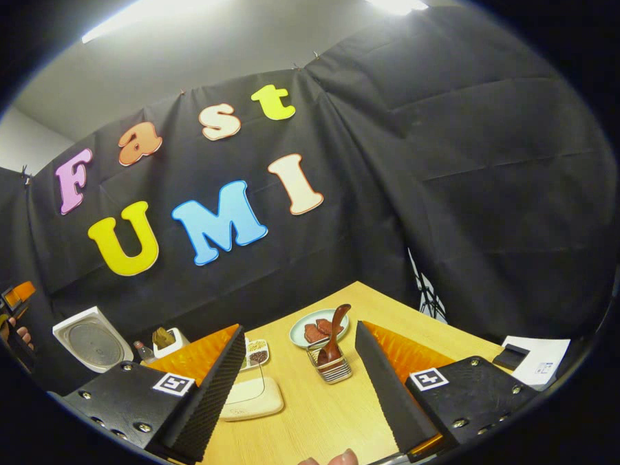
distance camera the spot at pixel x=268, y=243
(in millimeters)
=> roughly 881 millimeters
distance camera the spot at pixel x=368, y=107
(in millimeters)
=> roughly 807 millimeters
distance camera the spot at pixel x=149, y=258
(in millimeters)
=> roughly 696 millimeters
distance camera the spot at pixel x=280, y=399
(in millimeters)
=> roughly 372 millimeters
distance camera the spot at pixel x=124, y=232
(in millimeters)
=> roughly 652 millimeters
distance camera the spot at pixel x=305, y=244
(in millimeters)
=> roughly 924 millimeters
